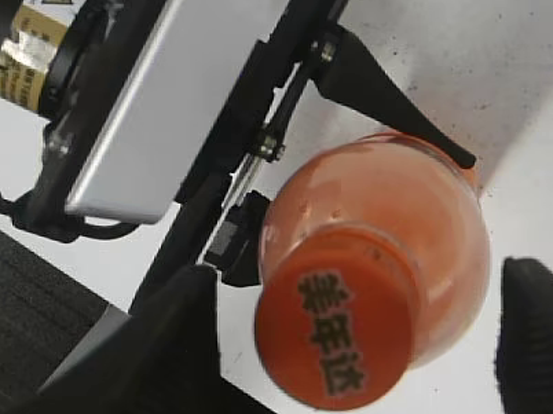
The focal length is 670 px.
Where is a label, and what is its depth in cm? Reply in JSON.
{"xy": [52, 4], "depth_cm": 21.0}
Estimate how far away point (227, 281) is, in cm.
24.2
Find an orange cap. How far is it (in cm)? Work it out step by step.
Position in the image: (337, 308)
Endpoints: (277, 383), (402, 259)
Apparent span = √((402 − 277)² + (383 − 259)²) = 176 px
True span ≈ 3.1 cm
Distance from the camera = focal length × true span / apparent span = 670 × 3.1 / 176 = 11.8 cm
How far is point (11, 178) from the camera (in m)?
0.38
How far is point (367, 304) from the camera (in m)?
0.12
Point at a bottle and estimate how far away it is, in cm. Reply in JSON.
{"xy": [373, 245], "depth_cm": 12.3}
